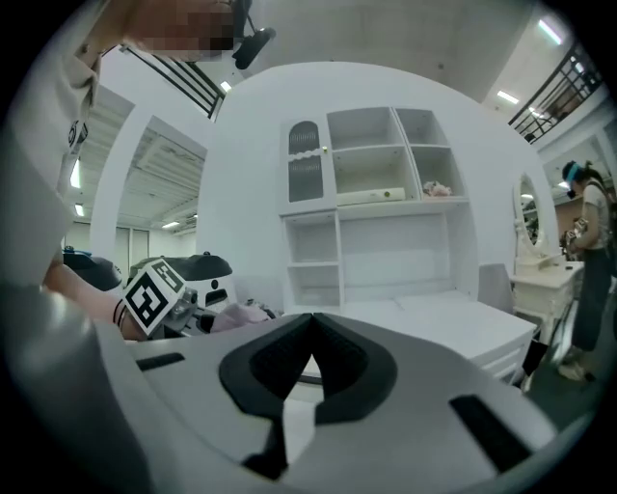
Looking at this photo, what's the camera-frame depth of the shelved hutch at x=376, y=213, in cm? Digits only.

72.9

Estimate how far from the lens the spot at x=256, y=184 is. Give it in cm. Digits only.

105.9

